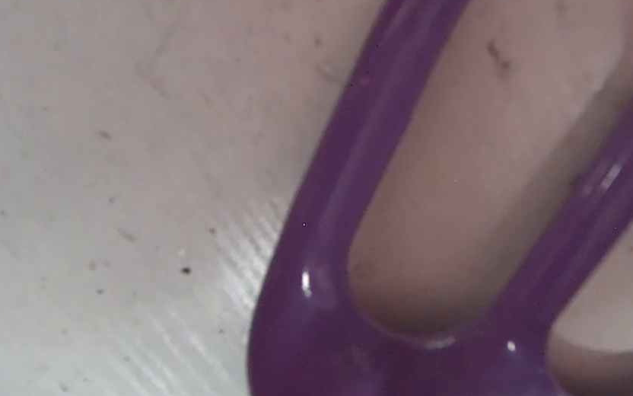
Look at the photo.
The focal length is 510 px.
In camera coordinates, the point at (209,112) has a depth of 7.2 cm.
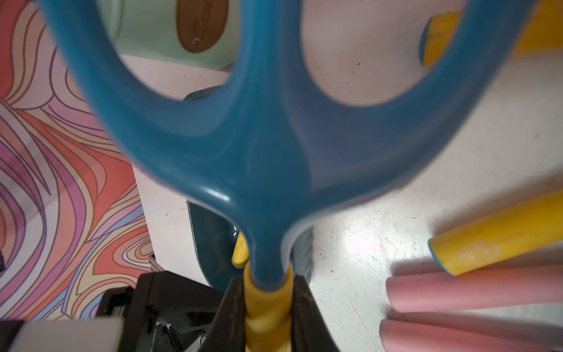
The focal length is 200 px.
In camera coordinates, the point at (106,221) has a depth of 58.3 cm.
